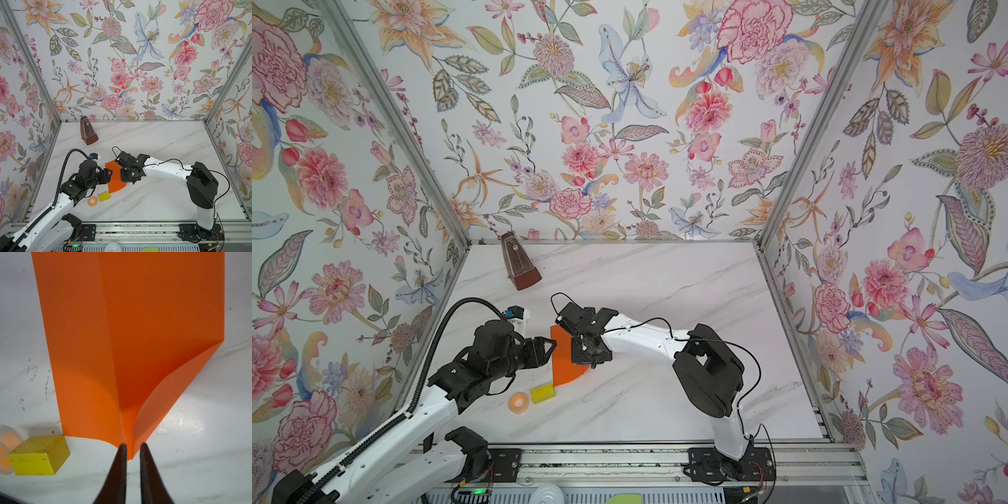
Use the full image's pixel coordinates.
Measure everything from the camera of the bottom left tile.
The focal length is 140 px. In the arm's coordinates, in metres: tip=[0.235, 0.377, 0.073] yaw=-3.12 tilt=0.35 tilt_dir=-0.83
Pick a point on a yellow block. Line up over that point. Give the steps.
Yellow block: at (38, 456)
Spot straight below the gripper: (143, 410)
Error right in the image ~ -0.112 m
Error up in the image ~ -0.051 m
Image right, in the arm's axes = (cos(yaw), sin(yaw)) = (cos(-3.12), sin(-3.12)) = (-1.000, -0.022)
Image up, in the arm's axes = (-sin(yaw), cos(yaw)) = (0.022, -1.000)
Move = error right * image right + error up * image up = -0.112 * (-1.000, -0.022) + (-0.051) * (0.022, -1.000) = (0.111, 0.053) m
Goal = tip + move = (0.235, 0.377) + (0.111, 0.053) = (0.346, 0.430) m
Distance to move = sqrt(0.111**2 + 0.053**2) = 0.123 m
Already lined up (within 0.02 m)? 0.123 >= 0.02, so no
